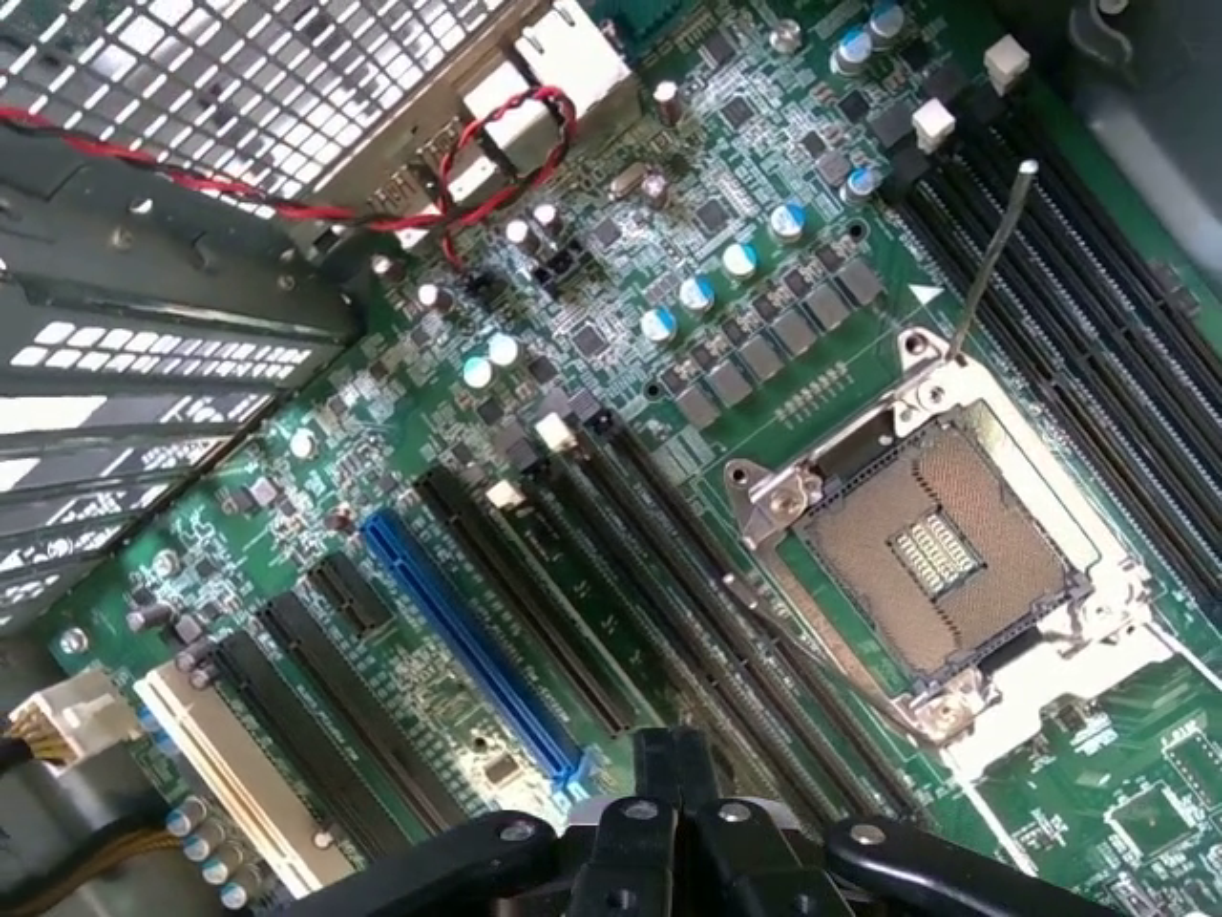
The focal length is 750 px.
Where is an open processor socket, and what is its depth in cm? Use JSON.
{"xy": [946, 554], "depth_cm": 20.0}
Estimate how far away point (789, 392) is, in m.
0.200
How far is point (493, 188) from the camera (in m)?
0.200
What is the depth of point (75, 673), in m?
0.234
